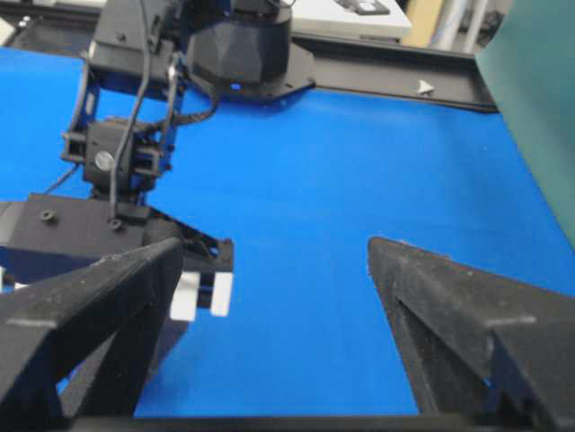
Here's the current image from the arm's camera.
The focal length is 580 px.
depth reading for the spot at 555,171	25.2 inches.
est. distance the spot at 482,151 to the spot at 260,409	17.6 inches.
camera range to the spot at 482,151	27.8 inches.
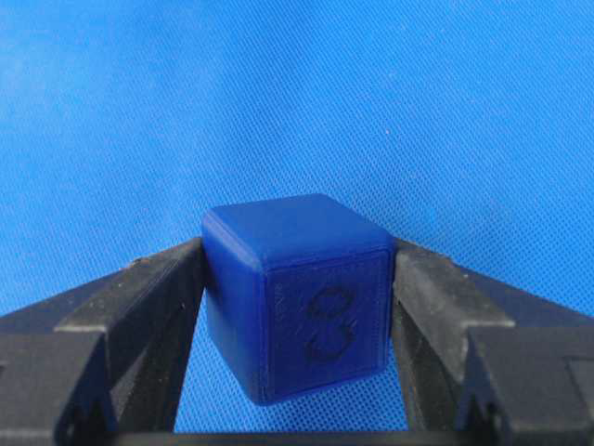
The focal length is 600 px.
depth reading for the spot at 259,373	5.1 inches.
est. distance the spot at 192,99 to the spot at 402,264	4.4 inches.
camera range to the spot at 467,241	7.3 inches.
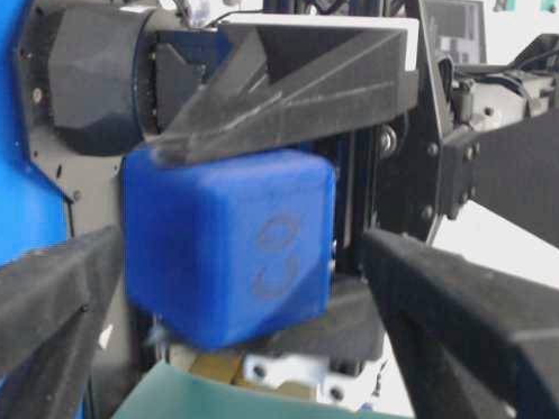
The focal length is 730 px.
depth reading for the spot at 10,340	3.7 inches.
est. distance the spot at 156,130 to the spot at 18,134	4.2 inches.
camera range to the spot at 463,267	4.8 inches.
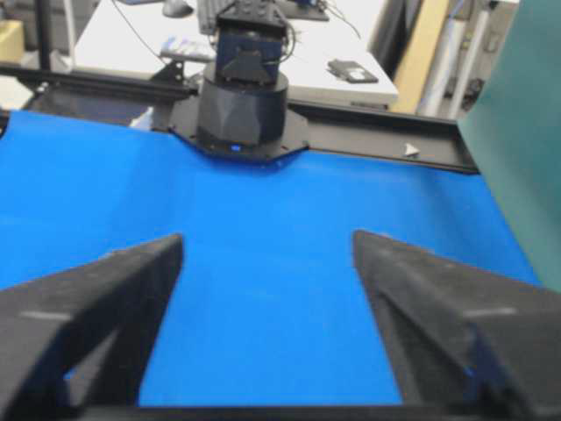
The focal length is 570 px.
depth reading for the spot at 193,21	51.7 inches.
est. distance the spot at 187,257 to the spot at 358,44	36.6 inches.
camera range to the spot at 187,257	22.9 inches.
